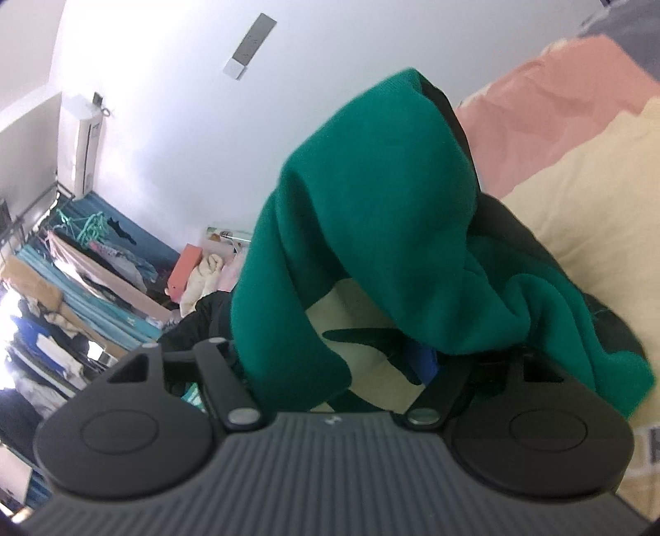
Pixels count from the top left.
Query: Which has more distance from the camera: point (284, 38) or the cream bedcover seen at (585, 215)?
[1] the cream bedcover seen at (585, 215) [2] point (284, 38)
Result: 2
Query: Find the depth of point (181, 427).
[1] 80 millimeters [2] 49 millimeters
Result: 2
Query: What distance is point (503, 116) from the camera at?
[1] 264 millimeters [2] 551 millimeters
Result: 1
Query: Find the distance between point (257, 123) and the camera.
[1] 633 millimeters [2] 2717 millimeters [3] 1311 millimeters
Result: 3
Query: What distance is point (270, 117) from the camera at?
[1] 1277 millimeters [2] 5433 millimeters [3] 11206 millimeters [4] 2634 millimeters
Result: 1
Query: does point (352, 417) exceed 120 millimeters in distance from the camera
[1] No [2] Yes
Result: 1
